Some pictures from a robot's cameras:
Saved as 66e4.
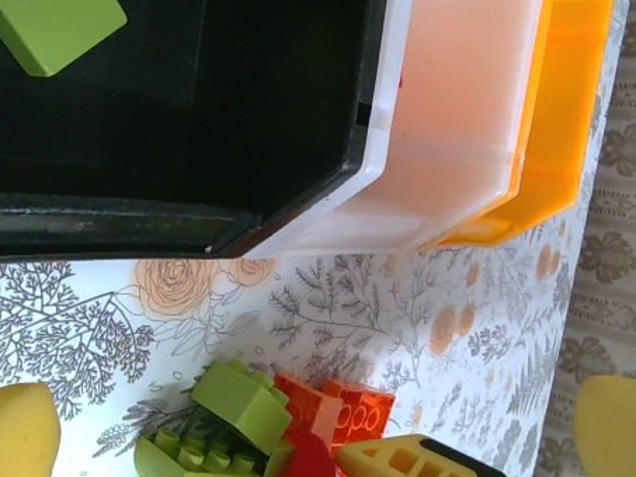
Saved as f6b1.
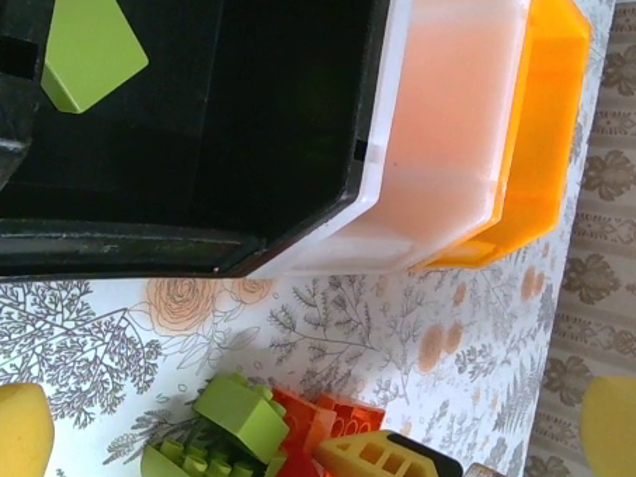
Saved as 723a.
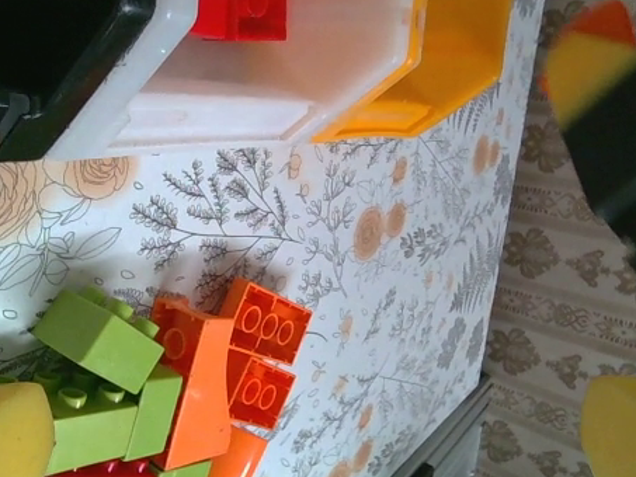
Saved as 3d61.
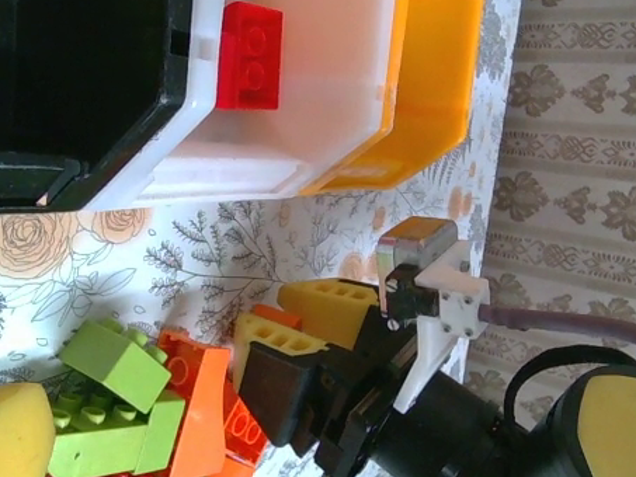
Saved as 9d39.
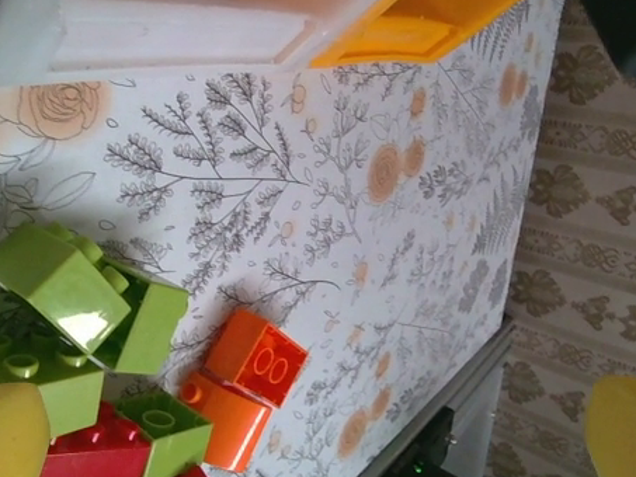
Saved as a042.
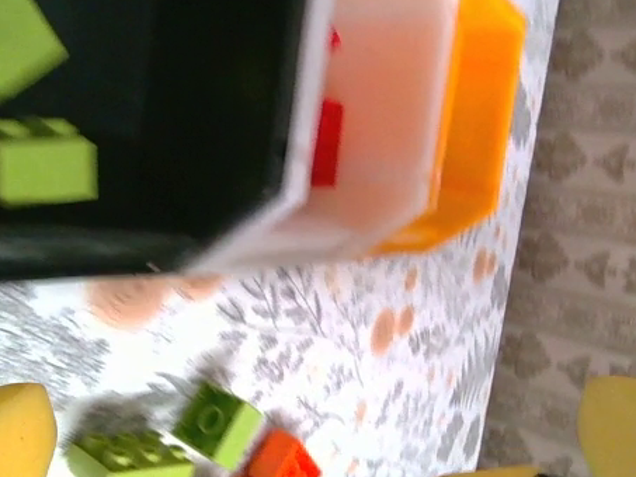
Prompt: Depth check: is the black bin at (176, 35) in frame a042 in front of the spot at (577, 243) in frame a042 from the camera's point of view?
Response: Yes.

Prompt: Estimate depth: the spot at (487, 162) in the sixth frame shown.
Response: Around 0.386 m.

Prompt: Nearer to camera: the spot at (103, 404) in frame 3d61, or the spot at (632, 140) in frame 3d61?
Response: The spot at (103, 404) in frame 3d61.

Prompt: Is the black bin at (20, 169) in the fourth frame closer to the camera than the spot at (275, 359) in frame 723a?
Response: Yes.

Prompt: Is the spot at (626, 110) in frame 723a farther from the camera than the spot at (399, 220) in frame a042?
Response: No.

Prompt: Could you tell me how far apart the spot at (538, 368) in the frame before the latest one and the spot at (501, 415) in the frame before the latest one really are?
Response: Around 0.102 m.

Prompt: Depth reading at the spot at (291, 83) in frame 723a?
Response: Around 0.230 m.

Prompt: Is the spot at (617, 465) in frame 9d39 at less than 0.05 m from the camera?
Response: No.

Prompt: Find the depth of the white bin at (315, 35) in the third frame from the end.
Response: Around 0.257 m.

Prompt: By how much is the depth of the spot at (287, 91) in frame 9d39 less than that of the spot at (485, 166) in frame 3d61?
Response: 0.399 m.

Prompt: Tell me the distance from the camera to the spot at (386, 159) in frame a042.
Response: Around 0.298 m.

